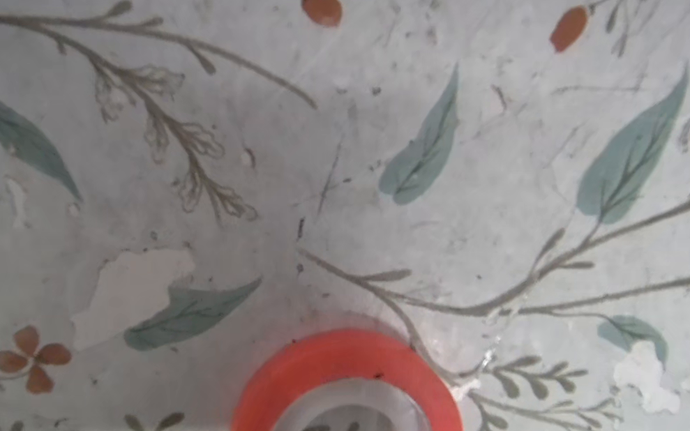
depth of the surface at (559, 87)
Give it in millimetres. 106 mm from the camera.
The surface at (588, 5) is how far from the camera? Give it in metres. Maybe 0.104 m.
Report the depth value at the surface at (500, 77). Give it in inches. Depth: 4.0 in.
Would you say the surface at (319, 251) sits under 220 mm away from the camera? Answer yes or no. yes
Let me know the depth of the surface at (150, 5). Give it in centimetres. 8.4 cm.
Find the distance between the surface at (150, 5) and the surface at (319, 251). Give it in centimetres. Around 5.5 cm, point to point.
